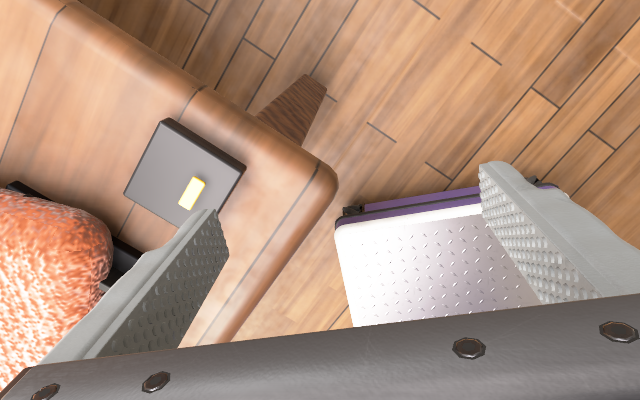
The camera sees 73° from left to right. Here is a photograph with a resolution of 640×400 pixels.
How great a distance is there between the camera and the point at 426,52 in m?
1.011

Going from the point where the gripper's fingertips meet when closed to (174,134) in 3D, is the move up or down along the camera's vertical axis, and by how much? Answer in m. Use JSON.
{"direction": "up", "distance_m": 0.058}

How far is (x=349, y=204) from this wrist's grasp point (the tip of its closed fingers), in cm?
98.1

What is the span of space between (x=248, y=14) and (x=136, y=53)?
727 millimetres

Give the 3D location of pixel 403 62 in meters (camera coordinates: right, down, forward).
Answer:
(0.197, -0.324, 1.023)

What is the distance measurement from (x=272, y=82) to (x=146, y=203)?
751mm

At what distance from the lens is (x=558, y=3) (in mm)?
955

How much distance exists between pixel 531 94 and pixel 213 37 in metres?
0.768

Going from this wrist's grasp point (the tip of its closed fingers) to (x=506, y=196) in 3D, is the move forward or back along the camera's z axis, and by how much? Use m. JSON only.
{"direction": "back", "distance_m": 0.044}

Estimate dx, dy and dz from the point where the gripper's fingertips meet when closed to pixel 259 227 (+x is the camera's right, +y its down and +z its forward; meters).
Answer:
(-0.066, 0.020, 0.208)

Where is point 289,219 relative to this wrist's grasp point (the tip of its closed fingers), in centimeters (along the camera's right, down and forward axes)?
(-3.9, 1.2, 20.3)

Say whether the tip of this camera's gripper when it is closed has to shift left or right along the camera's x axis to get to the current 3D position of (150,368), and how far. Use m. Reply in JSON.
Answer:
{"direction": "left", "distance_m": 0.041}

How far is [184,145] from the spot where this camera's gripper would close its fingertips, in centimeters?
21.0

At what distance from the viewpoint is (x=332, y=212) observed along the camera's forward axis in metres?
1.176

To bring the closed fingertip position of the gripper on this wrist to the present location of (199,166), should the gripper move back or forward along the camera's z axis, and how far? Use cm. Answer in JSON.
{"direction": "forward", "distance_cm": 17.0}

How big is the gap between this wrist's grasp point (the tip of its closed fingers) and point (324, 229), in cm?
101.4

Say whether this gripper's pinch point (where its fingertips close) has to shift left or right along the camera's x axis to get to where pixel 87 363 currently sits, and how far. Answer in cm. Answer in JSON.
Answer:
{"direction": "left", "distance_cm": 5.4}

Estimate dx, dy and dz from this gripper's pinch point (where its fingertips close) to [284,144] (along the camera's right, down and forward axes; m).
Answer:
(-0.042, -0.054, 0.193)

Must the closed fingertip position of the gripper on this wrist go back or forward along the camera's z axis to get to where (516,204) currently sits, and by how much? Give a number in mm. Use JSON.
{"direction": "back", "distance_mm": 53}

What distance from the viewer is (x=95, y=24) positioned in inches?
13.77
